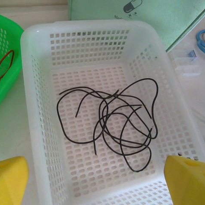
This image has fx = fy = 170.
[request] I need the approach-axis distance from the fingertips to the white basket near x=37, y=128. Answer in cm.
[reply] 12.4 cm
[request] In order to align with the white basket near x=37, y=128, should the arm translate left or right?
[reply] left
